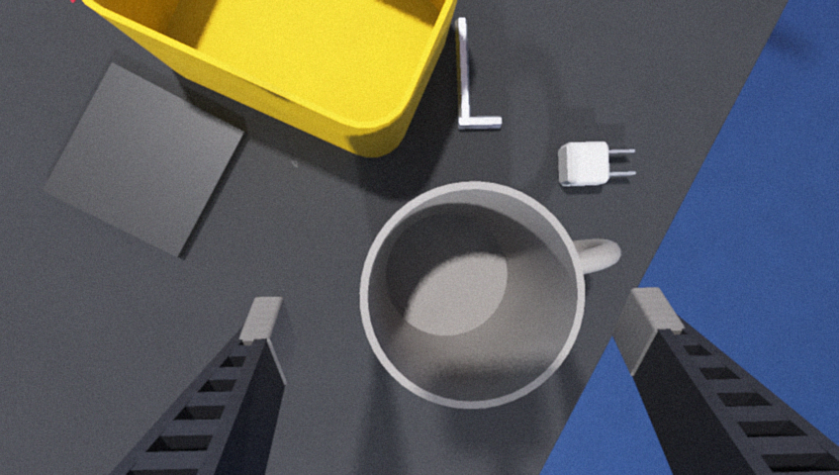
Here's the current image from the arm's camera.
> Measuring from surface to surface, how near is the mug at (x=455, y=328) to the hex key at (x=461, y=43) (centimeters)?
approximately 4.6 cm
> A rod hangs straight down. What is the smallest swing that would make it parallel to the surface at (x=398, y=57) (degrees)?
approximately 90°
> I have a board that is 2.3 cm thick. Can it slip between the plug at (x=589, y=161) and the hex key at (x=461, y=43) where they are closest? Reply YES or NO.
YES
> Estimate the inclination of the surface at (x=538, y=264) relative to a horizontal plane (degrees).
approximately 87°
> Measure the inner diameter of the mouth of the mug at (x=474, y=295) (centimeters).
approximately 8.1 cm
